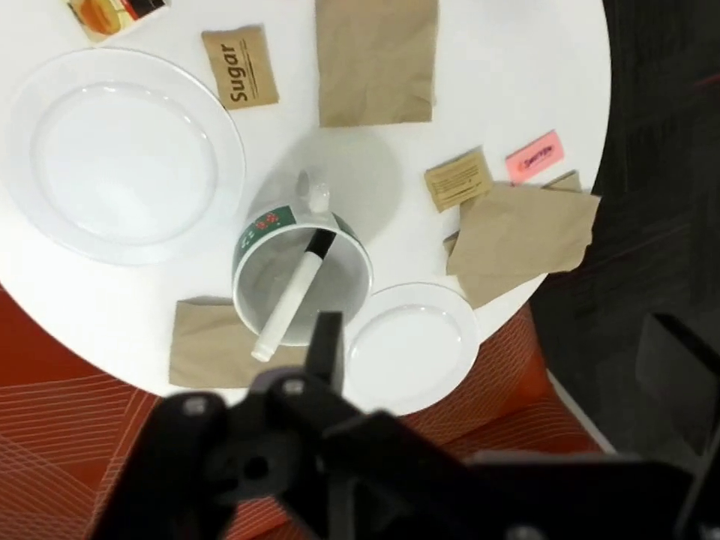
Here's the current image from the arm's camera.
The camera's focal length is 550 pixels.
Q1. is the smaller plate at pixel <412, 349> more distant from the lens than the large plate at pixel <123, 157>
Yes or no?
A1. yes

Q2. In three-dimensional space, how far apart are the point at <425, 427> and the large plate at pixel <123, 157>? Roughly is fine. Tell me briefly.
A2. Just about 821 mm.

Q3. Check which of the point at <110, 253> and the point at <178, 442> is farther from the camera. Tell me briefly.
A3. The point at <110, 253>, I'd say.

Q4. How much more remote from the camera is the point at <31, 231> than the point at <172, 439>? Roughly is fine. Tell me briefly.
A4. Approximately 392 mm.

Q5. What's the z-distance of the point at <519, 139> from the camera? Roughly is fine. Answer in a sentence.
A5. Its depth is about 551 mm.

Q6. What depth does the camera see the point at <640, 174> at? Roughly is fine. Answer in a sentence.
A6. Its depth is about 1473 mm.

